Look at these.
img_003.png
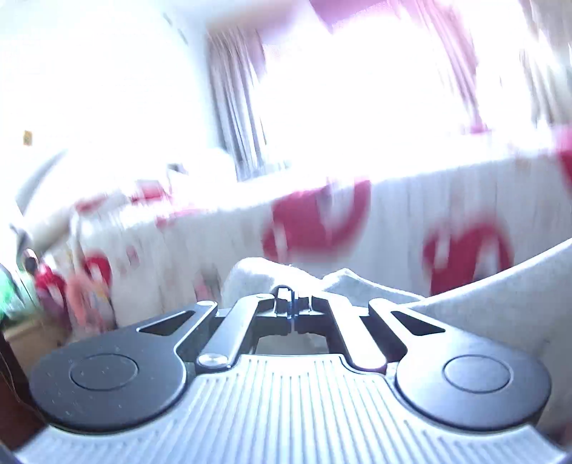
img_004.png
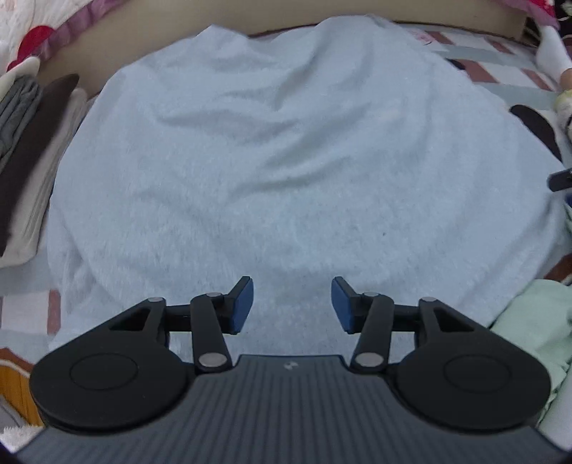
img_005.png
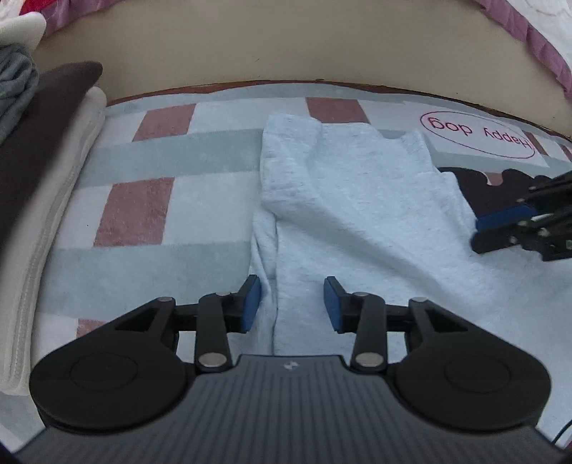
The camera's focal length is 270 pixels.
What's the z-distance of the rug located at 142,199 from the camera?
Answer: 21.2 cm
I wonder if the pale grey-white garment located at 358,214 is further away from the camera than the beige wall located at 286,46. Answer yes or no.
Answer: no
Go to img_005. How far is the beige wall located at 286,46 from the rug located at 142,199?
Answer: 23.5 cm
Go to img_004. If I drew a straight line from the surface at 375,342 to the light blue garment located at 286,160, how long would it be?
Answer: 21.6 cm
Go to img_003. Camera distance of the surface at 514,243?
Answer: 36.0 cm
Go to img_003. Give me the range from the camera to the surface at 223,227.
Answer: 52.7 cm
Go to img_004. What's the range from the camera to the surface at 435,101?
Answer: 26.5 cm
